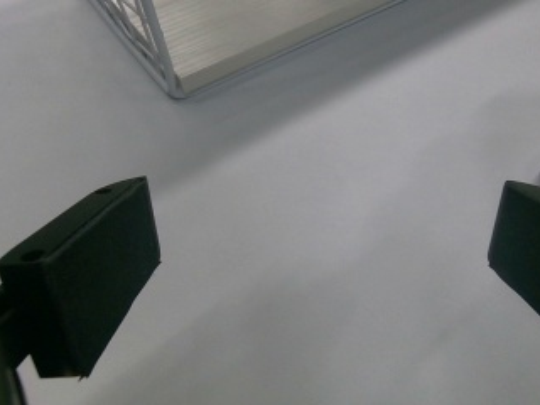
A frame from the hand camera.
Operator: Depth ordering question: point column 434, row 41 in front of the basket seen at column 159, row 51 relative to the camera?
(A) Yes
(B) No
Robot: (B) No
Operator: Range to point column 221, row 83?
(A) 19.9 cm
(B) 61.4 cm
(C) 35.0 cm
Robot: (A) 19.9 cm
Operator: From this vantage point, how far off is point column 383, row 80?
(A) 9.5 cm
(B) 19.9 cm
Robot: (B) 19.9 cm
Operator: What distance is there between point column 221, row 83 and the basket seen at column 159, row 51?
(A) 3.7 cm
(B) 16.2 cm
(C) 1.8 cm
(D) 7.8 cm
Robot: (A) 3.7 cm
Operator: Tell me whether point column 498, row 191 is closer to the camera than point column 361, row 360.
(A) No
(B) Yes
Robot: (A) No
